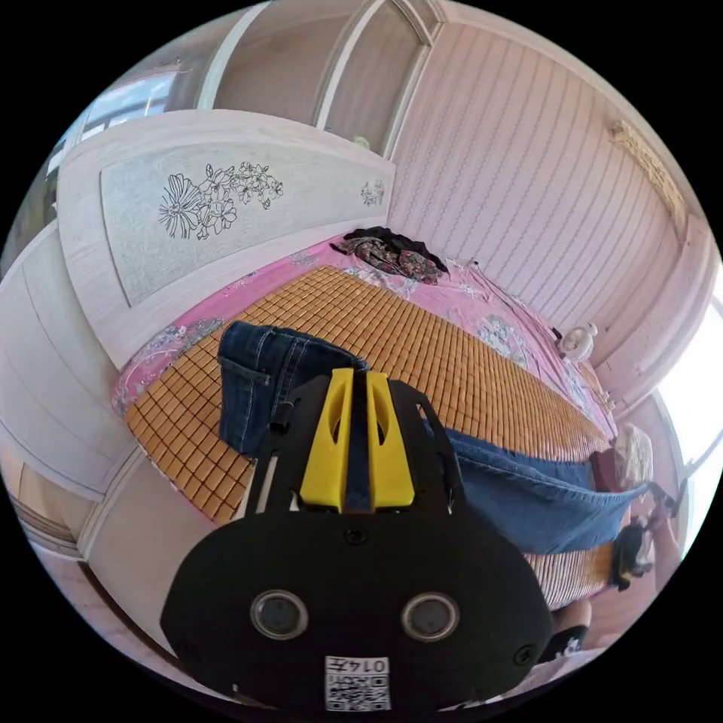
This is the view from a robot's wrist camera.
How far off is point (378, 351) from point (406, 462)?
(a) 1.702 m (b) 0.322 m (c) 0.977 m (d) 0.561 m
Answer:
d
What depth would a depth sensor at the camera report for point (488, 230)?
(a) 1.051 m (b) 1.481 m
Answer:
b
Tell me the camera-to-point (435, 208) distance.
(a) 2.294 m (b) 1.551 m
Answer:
b
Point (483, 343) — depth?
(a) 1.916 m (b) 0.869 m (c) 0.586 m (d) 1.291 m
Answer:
b
